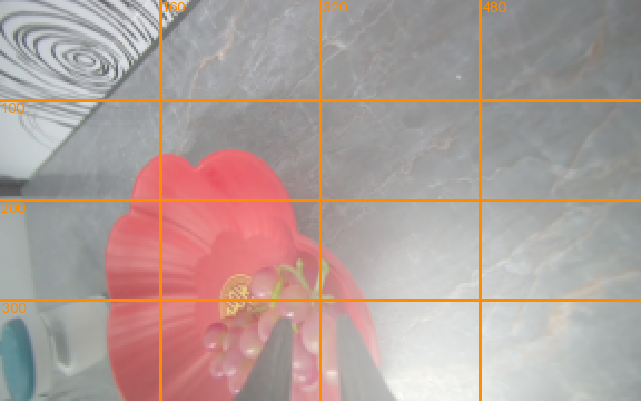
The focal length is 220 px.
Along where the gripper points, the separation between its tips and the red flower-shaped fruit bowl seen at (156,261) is 10.4 centimeters.
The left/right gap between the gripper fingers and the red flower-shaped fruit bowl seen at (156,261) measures 14.6 centimeters left.
